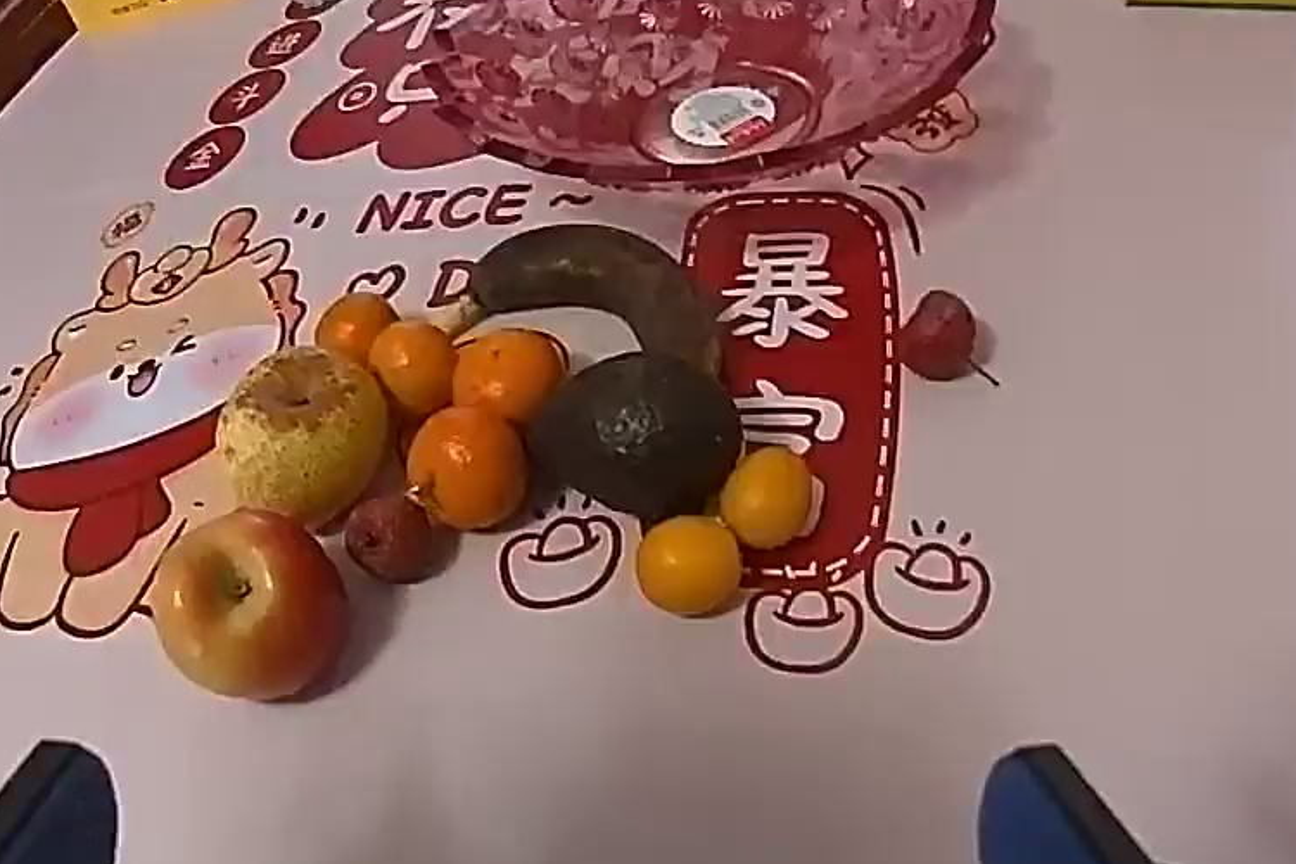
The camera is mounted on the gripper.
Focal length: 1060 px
Would shifting the red apple to the right, in the camera's view, reduce its clearance from the dark avocado?
[A] yes [B] no
=> A
Sweeping a vertical line from the image's left edge toward its right, would it reach the yellow pear before the dark avocado?
[A] yes [B] no
=> A
To move the red apple farther from the middle of the picture, which way would it have to go, right or left?
[A] left [B] right
=> A
Calling sorted(objects, key=lambda o: o.y) on pixel coordinates with y pointing down, which is first, the red apple or the yellow pear?
[A] the red apple [B] the yellow pear
=> B
